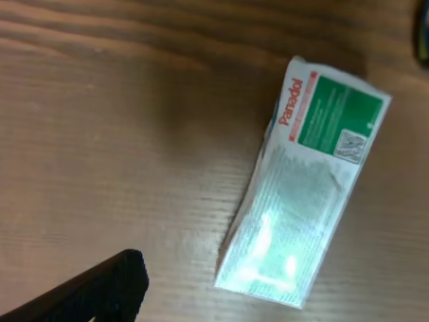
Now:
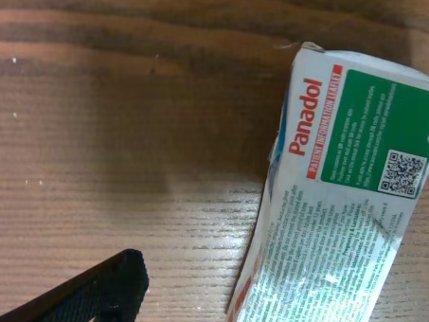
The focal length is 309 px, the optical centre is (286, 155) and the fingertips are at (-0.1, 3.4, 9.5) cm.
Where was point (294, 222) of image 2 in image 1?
[278, 169]
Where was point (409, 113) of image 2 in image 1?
[357, 107]
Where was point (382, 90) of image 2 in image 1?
[340, 90]
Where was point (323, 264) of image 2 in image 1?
[295, 201]
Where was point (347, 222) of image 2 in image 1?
[312, 173]
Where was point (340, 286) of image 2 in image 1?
[306, 221]
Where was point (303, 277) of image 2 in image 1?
[280, 208]
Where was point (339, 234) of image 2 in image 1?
[307, 181]
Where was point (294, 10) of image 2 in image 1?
[288, 38]
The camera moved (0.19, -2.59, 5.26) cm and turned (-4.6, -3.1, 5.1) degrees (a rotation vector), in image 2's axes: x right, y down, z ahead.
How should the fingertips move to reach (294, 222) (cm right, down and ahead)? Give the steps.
Match in image 1: (278, 169)
Lens distortion: small
Without the rotation = (278, 169) rotated by (4.6, 3.1, -5.1) degrees = (295, 144)
Shift in y = 144 - 222 = -78 px
Pixels from centre = 144 - 155 = -11 px
Depth = (focal length · move down - pixels from centre · move ahead) / shift = (309 · (-2.59) - (-11) · 5.26) / (-78) = (-800.31 - (-57.86)) / (-78) = -742.45 / (-78) = 9.5 cm
Right of the camera = (x - centre x) · depth / focal length = (294 - 286) · 9.5 / 309 = 0.2 cm
Down from the camera = (y - centre y) · depth / focal length = (222 - 155) · 9.5 / 309 = 2.1 cm
From the fingertips = (right, down, depth) - fingertips = (0.2, 2.1, 9.5) - (-0.1, 3.4, 9.5) = (0.3, -1.3, 0.0) cm
Would the fingertips close on that exact spot? maybe
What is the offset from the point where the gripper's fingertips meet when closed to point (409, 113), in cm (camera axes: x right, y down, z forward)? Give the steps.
Match in image 1: (357, 107)
Lens distortion: small
Without the rotation = (357, 107) rotated by (4.6, 3.1, -5.1) degrees = (370, 73)
Shift in y = 73 - 113 = -40 px
Pixels from centre = 73 - 155 = -82 px
Depth = (focal length · move down - pixels from centre · move ahead) / shift = (309 · (-2.59) - (-82) · 5.26) / (-40) = (-800.31 - (-431.32)) / (-40) = -368.99 / (-40) = 9.2 cm
Right of the camera = (x - centre x) · depth / focal length = (409 - 286) · 9.2 / 309 = 3.7 cm
Down from the camera = (y - centre y) · depth / focal length = (113 - 155) · 9.2 / 309 = -1.3 cm
From the fingertips = (right, down, depth) - fingertips = (3.7, -1.3, 9.2) - (-0.1, 3.4, 9.5) = (3.8, -4.7, -0.3) cm
Would the fingertips close on that exact spot? no
